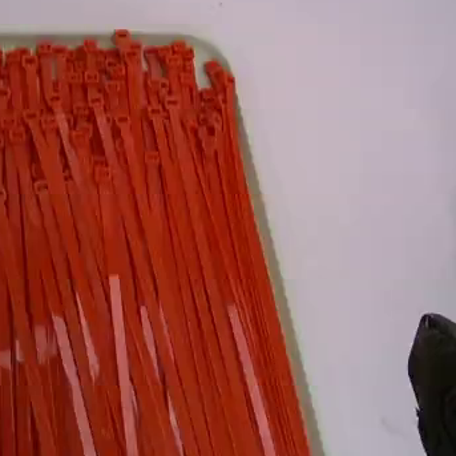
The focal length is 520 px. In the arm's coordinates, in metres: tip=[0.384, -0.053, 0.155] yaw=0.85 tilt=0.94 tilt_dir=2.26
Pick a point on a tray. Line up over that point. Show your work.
Tray: at (247, 177)
Where the gripper would land: (83, 391)
Offset right in the image ≈ 0.094 m
Offset up in the image ≈ 0.123 m
Image right, in the arm's axes = (cos(yaw), sin(yaw)) = (cos(0.85), sin(0.85)) = (0.660, 0.751)
Image up, in the arm's axes = (-sin(yaw), cos(yaw)) = (-0.751, 0.660)
Move = offset right × image right + offset up × image up = 0.094 × (0.660, 0.751) + 0.123 × (-0.751, 0.660) = (-0.030, 0.152) m
New position = tip + move = (0.384, -0.053) + (-0.030, 0.152) = (0.354, 0.099) m
Distance to move = √((-0.030)² + 0.152²) = 0.155 m
Lined up already (within 0.02 m)? 0.155 ≥ 0.02, so no
